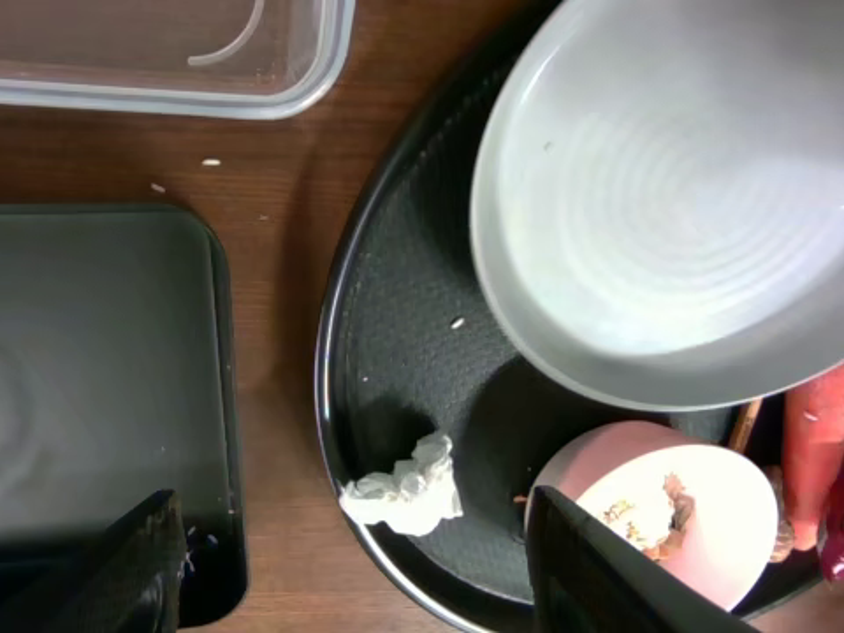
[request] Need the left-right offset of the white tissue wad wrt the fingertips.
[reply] 0.024 meters to the right
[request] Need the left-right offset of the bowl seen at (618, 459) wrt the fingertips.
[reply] 0.116 meters to the right
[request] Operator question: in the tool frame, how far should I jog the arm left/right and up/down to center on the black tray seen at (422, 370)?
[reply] 0.030 meters to the right / 0.068 meters down
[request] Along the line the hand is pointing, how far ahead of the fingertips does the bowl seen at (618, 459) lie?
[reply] about 0.131 meters
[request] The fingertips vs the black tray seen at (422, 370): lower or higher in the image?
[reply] lower
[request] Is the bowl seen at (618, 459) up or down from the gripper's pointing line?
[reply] down
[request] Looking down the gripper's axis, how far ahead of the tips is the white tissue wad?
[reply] about 0.126 meters
